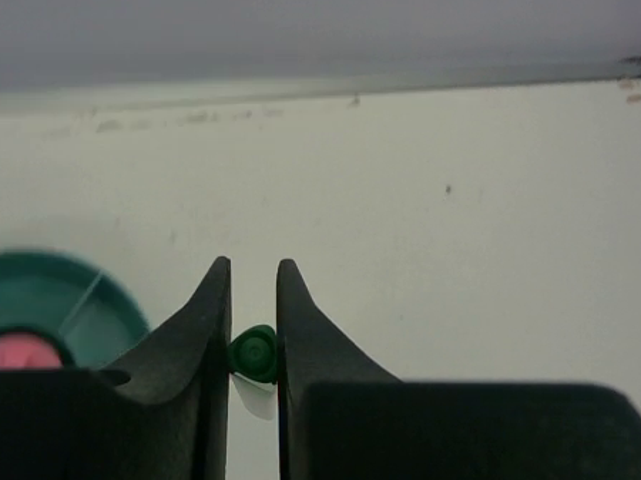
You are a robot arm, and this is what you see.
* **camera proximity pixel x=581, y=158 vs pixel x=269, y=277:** pixel x=269, y=277
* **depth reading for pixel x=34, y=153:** 407mm
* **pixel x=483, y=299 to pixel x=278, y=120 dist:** 253mm
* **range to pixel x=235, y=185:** 465mm
